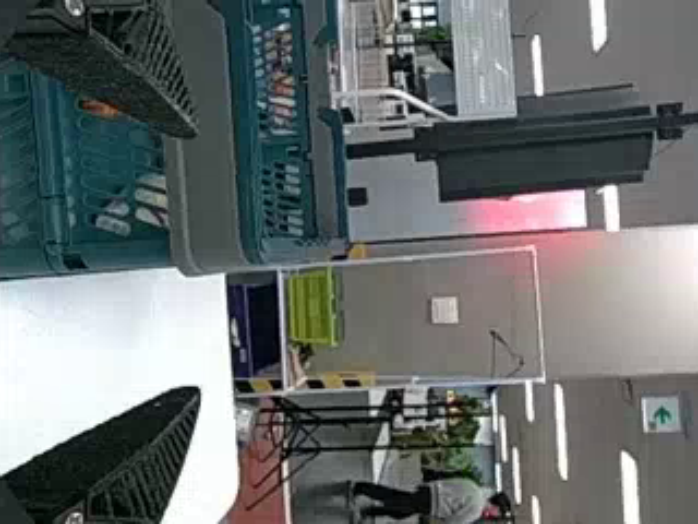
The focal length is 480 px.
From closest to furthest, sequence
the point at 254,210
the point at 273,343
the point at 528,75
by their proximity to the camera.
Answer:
the point at 254,210 → the point at 273,343 → the point at 528,75

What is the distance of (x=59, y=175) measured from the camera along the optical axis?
1.087ft

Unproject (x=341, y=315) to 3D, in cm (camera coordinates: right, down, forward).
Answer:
(-3.1, 25.3, 226.4)

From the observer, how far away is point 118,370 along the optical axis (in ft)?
1.860

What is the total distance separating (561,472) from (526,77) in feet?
16.722

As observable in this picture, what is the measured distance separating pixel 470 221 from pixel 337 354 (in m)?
0.937

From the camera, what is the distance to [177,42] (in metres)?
0.308

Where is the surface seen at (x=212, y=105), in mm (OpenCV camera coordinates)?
(-85, -99, 307)

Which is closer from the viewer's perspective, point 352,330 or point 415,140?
point 415,140

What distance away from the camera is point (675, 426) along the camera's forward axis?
2.873m

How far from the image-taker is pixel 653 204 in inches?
122.92

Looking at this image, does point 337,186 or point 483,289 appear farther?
point 483,289

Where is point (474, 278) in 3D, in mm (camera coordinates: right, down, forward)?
(612, 80, 2261)

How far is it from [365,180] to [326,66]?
1.809 meters

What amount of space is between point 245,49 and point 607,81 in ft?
14.638

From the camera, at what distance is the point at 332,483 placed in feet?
12.338

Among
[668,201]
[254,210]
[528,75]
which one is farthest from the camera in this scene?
[528,75]

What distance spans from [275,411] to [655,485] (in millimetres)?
2660

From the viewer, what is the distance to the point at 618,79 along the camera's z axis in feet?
12.022

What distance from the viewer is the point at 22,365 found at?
445 millimetres

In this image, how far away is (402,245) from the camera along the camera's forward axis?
236.3 centimetres

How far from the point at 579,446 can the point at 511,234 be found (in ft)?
10.380

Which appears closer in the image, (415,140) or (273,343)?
(415,140)
